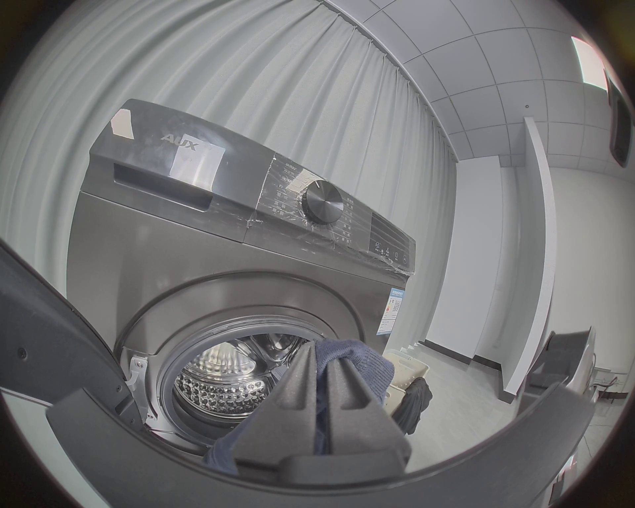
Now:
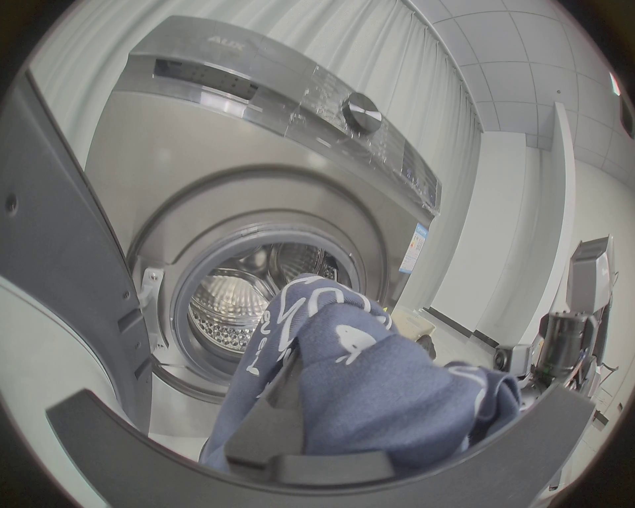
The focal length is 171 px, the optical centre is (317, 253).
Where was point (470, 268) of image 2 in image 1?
[460, 296]
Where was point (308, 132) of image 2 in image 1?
[267, 234]
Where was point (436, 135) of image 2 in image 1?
[412, 175]
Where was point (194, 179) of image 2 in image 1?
[166, 288]
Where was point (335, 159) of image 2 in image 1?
[296, 255]
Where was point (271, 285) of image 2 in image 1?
[256, 346]
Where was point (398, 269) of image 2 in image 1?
[375, 333]
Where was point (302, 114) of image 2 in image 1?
[259, 218]
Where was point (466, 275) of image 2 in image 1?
[457, 304]
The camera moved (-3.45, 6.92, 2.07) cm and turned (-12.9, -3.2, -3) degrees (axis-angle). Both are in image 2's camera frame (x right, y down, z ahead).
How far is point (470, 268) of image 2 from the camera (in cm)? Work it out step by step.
Same point in image 1: (460, 296)
Lens distortion: too large to triangulate
Depth by eye ≈ 182.3 cm
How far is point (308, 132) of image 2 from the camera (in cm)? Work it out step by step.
Same point in image 1: (267, 234)
Lens distortion: too large to triangulate
Depth by eye ≈ 17.0 cm
